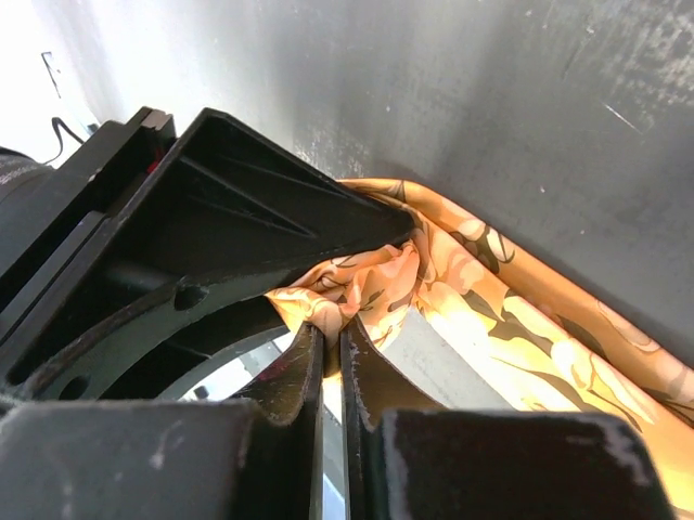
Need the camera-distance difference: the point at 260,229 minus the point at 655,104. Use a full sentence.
Measured from the camera, the point at 260,229 sits behind the point at 655,104 by 4.8 cm.
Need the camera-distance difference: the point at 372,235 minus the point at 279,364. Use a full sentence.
Measured from the camera, the point at 372,235 sits behind the point at 279,364 by 4.2 cm.
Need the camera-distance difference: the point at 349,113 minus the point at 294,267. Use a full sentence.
Measured from the camera, the point at 349,113 sits behind the point at 294,267 by 3.0 cm.
